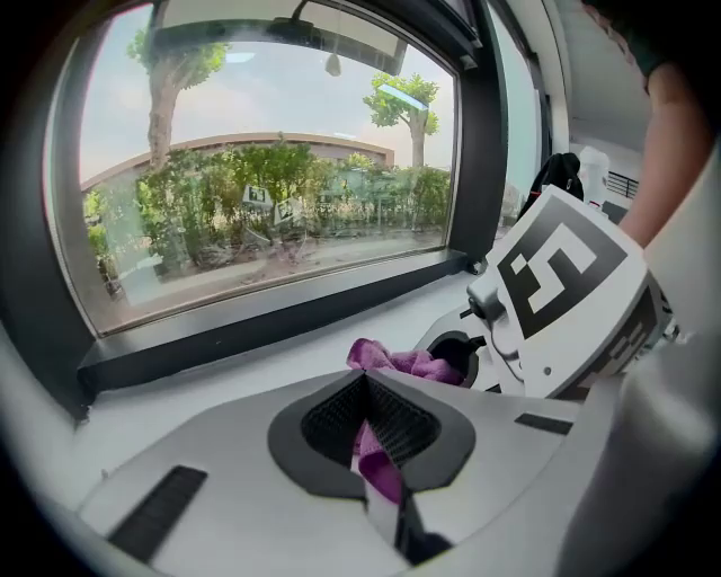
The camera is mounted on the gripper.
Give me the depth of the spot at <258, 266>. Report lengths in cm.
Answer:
The camera is 25.4cm from the spot at <258, 266>.
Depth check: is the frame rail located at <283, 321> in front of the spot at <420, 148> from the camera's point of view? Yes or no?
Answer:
Yes
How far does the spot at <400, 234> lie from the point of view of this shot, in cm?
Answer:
Its depth is about 39.8cm.
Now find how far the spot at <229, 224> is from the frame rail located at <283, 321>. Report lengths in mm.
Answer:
Roughly 167mm in a straight line.
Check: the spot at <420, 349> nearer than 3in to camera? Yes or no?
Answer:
No
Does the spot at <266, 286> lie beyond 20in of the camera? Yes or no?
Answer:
No
